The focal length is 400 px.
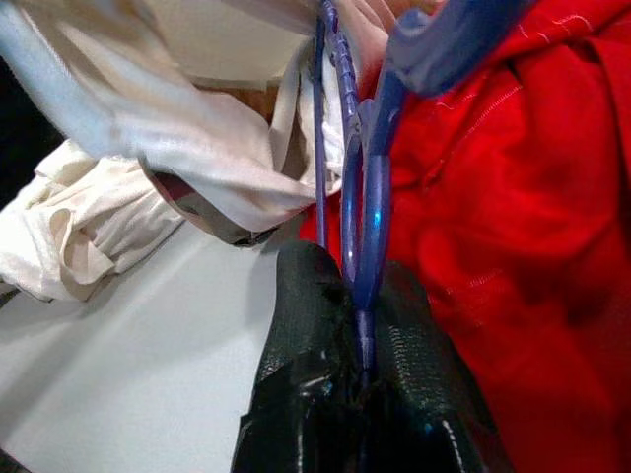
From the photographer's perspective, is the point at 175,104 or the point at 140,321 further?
the point at 140,321

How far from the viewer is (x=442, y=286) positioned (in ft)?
0.475

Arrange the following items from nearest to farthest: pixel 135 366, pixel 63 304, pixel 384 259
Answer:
pixel 384 259
pixel 135 366
pixel 63 304

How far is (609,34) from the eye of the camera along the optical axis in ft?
0.520

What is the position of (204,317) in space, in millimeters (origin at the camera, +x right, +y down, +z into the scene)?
(-68, 51, 248)

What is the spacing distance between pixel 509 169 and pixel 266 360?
0.133 meters

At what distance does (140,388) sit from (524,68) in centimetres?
25.9

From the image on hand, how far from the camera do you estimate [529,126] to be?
158 millimetres

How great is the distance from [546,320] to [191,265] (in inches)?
9.40

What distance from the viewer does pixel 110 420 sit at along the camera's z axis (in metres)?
0.233

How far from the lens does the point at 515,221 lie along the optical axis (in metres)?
0.147

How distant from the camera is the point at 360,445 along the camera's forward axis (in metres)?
0.061

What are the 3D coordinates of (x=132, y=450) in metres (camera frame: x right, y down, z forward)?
(-0.094, 0.111, 0.207)

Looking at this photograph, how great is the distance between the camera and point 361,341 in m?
0.069

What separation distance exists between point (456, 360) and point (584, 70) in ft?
0.473

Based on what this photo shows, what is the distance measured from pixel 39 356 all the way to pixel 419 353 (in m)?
0.384

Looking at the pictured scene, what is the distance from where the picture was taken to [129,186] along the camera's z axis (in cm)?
38.9

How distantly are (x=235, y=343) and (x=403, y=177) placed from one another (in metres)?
0.125

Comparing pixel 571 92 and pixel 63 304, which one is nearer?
pixel 571 92

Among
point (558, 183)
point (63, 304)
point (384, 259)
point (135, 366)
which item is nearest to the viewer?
point (384, 259)

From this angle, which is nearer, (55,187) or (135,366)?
(135,366)

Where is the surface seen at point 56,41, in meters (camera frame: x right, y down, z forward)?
(-0.095, -0.071, 0.146)

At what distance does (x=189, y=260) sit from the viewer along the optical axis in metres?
0.308
